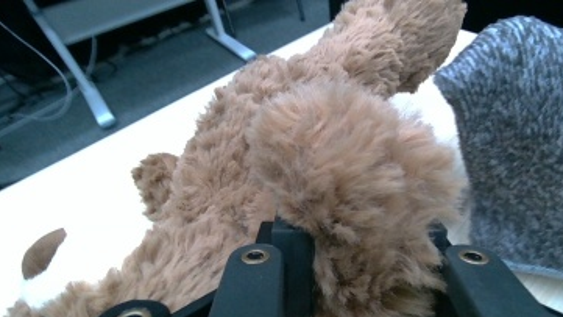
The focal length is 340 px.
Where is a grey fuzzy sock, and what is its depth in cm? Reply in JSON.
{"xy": [540, 81], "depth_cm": 15.2}
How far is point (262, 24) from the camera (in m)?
2.084
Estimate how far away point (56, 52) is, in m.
1.511
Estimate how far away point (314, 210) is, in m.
0.079
